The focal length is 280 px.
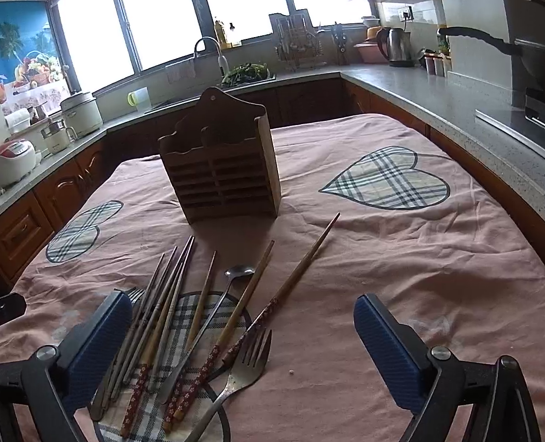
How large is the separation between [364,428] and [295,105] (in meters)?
1.477

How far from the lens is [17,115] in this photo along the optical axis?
1.206m

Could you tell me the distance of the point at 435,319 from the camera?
0.207 meters

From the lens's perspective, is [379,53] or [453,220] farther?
[379,53]

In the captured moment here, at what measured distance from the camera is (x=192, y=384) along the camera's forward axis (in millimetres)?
200

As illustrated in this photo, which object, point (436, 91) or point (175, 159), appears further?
point (436, 91)

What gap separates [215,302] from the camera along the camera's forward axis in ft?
0.925

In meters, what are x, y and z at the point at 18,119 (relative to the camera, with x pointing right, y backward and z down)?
(-1.676, -1.215, -0.683)

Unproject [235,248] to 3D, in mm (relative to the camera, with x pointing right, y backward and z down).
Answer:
(-46, -353, 35)

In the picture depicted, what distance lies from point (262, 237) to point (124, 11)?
97.50 inches

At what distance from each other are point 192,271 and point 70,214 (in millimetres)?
1241

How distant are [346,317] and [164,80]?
6.983 ft

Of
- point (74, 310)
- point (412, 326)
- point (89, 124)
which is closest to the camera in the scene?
point (412, 326)

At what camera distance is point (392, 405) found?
0.159m

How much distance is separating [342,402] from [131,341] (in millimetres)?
214

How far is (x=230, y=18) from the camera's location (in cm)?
174.0

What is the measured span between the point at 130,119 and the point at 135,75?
78.4cm

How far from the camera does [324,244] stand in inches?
12.77

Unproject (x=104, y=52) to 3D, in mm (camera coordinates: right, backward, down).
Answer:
(-1422, -1817, -1484)

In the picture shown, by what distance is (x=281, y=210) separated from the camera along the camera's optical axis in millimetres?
412

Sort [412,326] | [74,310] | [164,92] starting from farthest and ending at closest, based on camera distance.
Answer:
[164,92] > [74,310] > [412,326]

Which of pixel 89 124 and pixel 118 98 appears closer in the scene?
pixel 89 124

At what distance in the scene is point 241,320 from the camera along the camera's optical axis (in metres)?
0.259
